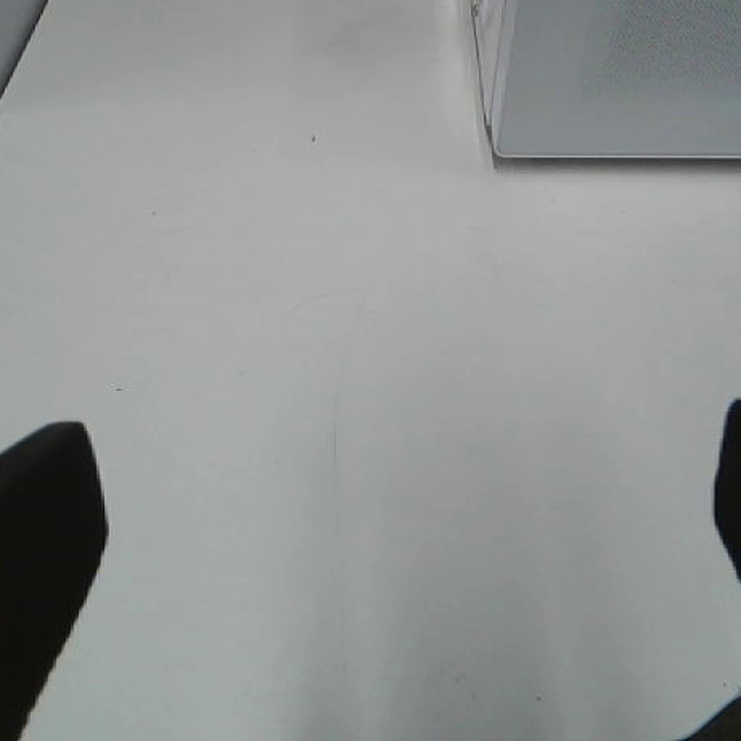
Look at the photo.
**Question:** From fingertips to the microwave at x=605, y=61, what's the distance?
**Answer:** Roughly 16.3 in.

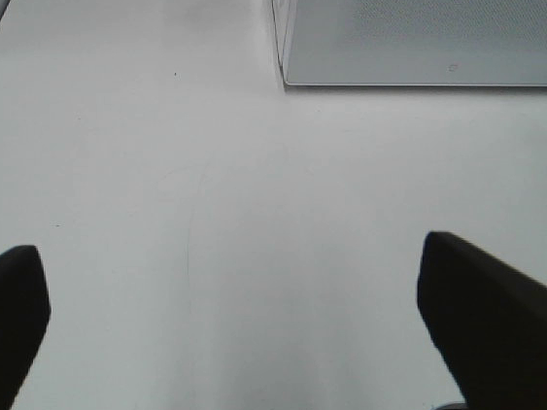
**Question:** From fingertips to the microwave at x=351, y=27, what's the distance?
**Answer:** Roughly 16.3 in.

